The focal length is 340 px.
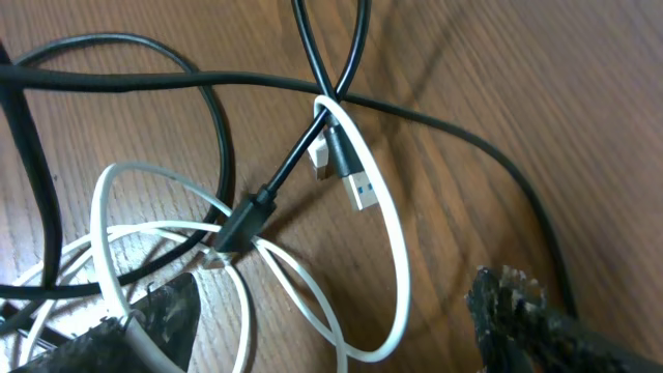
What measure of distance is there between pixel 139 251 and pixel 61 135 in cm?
7.4

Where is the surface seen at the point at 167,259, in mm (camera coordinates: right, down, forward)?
(-73, 34, 151)

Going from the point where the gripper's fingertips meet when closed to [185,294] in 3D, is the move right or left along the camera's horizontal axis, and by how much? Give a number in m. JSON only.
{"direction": "left", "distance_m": 0.039}

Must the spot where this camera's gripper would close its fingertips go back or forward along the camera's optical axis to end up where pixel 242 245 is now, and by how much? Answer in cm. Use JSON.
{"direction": "forward", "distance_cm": 5.2}

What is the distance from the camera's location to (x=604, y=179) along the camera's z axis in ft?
0.568

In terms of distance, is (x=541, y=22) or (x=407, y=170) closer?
(x=407, y=170)

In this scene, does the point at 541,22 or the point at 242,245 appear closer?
the point at 242,245

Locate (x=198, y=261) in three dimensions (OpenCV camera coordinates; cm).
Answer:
(-6.0, 3.5, 15.5)

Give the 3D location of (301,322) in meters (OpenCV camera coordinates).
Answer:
(-0.012, 0.061, 0.150)

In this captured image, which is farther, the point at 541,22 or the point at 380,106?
the point at 541,22

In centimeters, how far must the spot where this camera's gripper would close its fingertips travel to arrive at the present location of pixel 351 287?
6.2

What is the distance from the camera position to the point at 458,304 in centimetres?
15.4

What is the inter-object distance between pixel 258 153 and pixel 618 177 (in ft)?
0.615

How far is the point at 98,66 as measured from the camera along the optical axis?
0.178 meters

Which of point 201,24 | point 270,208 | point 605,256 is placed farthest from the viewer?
point 201,24

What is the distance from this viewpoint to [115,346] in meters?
0.076

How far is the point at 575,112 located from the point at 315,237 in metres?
0.157

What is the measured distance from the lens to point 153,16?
0.188 metres

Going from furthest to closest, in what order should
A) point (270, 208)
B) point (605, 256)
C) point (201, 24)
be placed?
point (201, 24), point (605, 256), point (270, 208)

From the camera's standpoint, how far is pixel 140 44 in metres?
0.180

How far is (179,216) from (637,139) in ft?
0.794

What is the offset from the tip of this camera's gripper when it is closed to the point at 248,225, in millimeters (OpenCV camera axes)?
(-34, -18, 47)

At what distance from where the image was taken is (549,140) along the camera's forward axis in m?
0.178

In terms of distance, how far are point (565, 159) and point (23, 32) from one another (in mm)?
299

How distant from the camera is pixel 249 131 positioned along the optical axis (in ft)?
0.565

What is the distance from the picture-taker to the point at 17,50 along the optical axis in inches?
7.04
